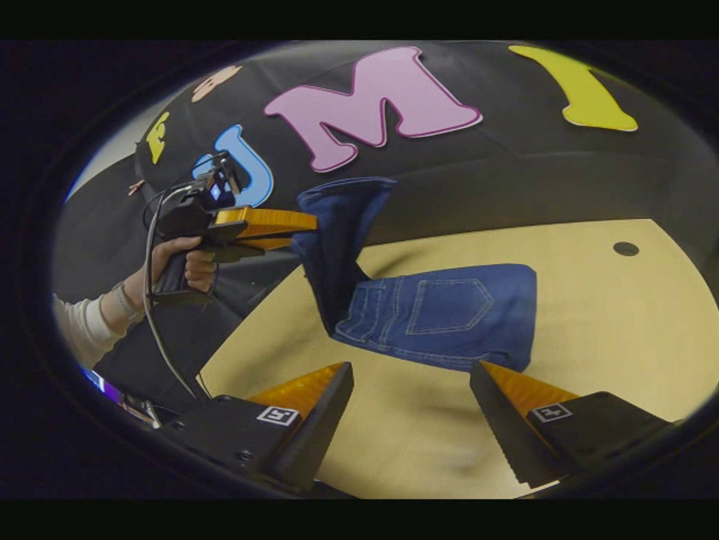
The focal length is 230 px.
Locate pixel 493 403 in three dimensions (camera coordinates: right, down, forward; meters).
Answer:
(0.069, 0.082, 0.085)

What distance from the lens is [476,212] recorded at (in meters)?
0.442

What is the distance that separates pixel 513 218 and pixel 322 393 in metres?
0.514

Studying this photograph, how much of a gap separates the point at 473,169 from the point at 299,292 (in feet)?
1.927

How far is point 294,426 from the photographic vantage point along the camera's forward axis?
6.4 cm

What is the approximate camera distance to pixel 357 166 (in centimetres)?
44.5

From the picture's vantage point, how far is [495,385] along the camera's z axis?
0.295ft

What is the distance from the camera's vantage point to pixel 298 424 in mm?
68

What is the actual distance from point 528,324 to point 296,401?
278 millimetres

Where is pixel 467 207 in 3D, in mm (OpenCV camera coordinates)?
(229, -162, 440)

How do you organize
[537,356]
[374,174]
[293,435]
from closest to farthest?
1. [293,435]
2. [537,356]
3. [374,174]

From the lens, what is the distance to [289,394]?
9.7 centimetres

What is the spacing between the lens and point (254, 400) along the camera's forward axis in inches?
3.29

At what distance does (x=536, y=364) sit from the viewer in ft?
0.576

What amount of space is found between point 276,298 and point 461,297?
0.600 meters

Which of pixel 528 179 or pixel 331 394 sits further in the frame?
pixel 528 179

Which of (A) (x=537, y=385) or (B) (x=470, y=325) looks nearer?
(A) (x=537, y=385)
